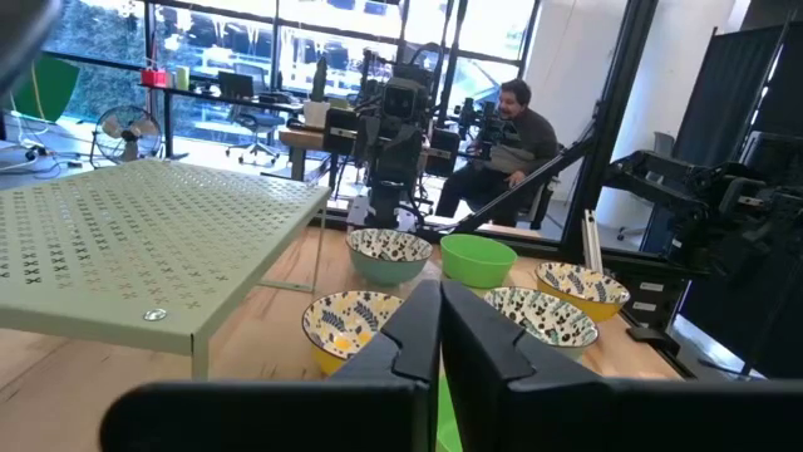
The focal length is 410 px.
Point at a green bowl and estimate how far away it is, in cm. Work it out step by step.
Pixel: (464, 261)
Endpoints: (441, 255), (509, 268)
Span in the image = √((509 − 441)² + (268 − 255)²) = 69 px
Real span ≈ 10.1 cm
Depth = focal length × real span / span in the image = 410 × 10.1 / 69 = 60.0 cm
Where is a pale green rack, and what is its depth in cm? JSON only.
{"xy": [143, 240], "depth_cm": 26.6}
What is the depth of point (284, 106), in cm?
365.0
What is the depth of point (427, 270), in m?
0.642
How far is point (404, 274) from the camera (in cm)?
53.6
